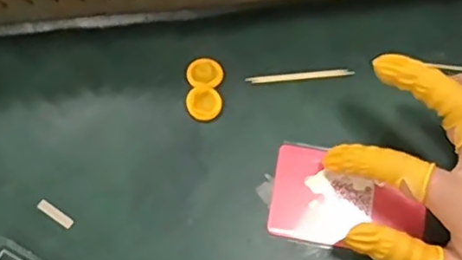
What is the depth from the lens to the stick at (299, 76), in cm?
35.3
